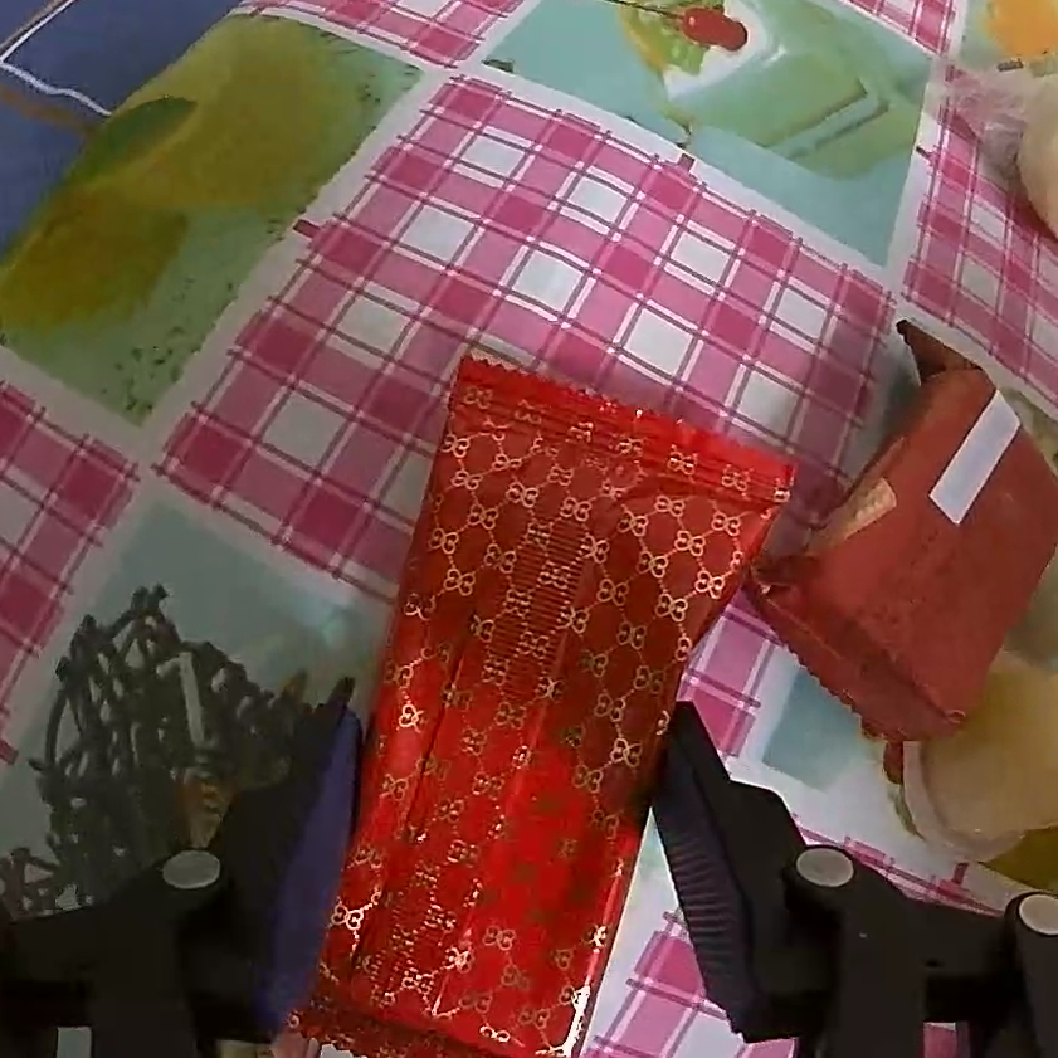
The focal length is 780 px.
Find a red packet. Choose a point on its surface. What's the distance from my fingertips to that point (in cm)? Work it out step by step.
Where the fingertips would meet: at (495, 728), depth ≈ 13.1 cm
Red packet: at (580, 539), depth ≈ 12.2 cm
Forward = object depth - fingertip depth = 12.2 - 13.1 = -0.9 cm
Right of the fingertips ≈ 1.3 cm
Down from the fingertips ≈ -3.3 cm
Straight-line distance = √(forward² + right² + down²) = √((-0.9)² + 1.3² + (-3.3)²) = 3.7 cm
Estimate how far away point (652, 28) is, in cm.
18.2
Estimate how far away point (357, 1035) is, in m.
0.100
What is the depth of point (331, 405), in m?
0.145
